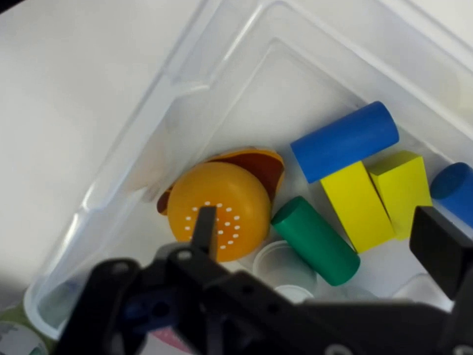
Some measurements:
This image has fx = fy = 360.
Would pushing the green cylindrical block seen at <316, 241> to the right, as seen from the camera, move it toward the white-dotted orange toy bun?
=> no
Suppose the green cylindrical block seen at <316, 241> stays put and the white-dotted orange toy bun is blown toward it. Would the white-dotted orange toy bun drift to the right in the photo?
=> yes
